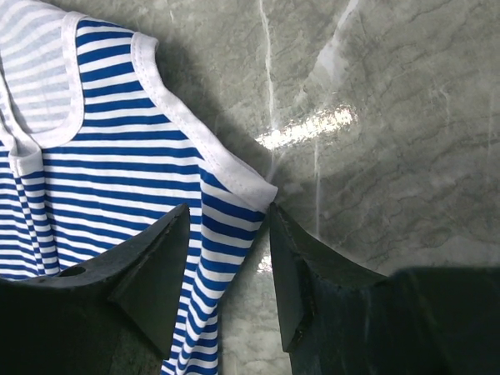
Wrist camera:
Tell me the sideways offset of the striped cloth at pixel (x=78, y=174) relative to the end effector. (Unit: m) About 0.108 m left.
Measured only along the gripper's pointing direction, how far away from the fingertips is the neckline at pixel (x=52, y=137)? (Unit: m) Around 0.088 m to go.
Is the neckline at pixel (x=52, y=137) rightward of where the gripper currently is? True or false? False.
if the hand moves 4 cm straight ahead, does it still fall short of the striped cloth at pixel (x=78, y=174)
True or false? True.
